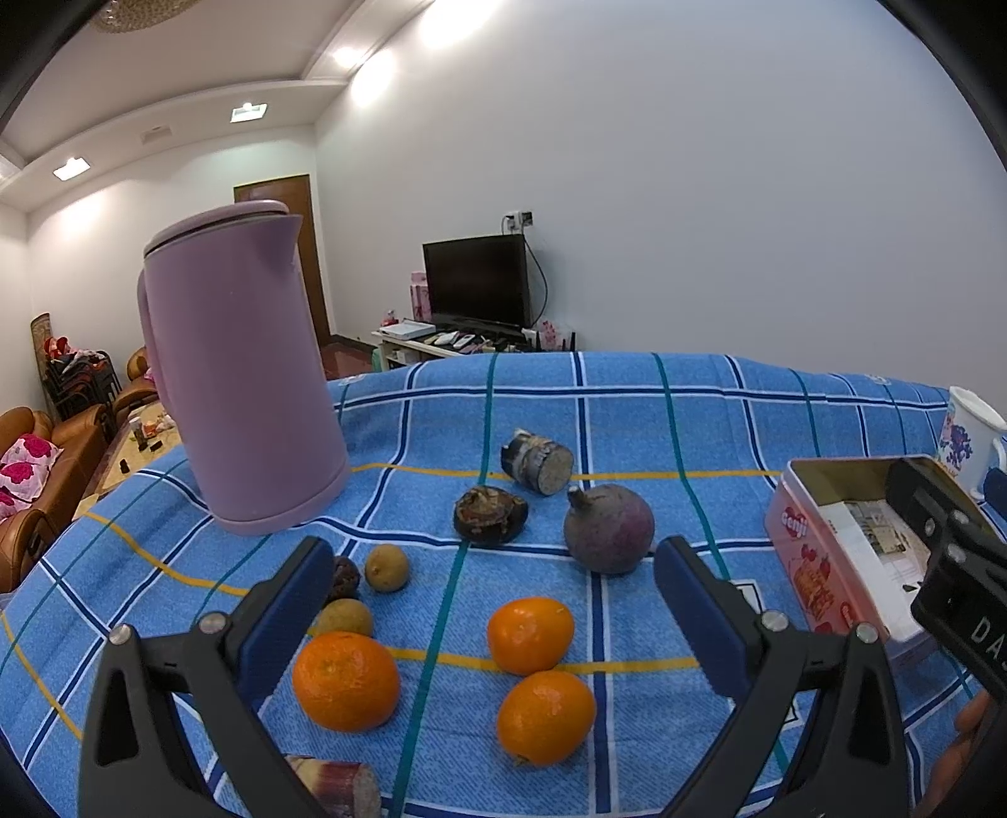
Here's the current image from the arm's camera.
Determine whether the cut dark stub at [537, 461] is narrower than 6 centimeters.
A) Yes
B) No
A
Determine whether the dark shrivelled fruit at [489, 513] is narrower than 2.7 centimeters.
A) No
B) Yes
A
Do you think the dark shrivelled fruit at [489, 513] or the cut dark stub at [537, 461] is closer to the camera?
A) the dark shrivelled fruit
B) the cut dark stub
A
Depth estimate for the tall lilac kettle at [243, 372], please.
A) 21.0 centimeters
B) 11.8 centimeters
A
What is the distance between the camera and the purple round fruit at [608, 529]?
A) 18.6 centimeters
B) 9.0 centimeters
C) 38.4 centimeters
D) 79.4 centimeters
A
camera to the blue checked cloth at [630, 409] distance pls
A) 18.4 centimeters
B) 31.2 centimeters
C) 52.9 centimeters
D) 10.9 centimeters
B
